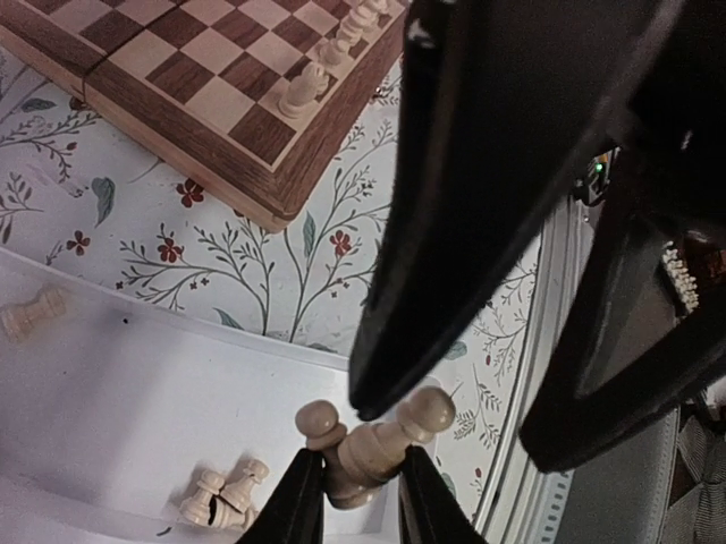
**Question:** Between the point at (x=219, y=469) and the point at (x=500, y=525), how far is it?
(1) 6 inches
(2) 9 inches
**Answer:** 2

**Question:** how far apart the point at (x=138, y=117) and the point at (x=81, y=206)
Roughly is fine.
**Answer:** 2 inches.

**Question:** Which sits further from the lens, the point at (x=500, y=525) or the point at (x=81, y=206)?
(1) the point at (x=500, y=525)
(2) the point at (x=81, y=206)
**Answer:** 1

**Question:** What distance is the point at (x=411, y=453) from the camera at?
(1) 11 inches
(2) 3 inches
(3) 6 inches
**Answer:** 2

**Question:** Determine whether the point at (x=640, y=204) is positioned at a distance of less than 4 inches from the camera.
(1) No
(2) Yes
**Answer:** 2

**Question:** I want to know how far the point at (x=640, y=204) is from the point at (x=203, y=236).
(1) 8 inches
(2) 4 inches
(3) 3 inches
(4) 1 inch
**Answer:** 1

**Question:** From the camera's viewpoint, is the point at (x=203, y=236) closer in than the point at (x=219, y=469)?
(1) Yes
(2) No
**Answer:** 2

